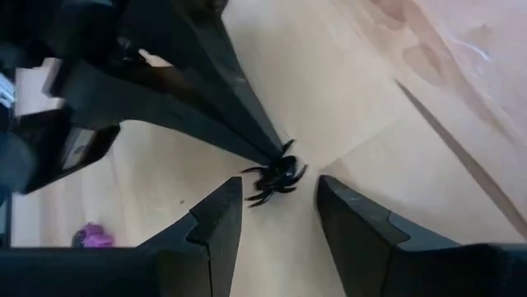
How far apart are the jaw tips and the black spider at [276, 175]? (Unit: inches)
0.4 inches
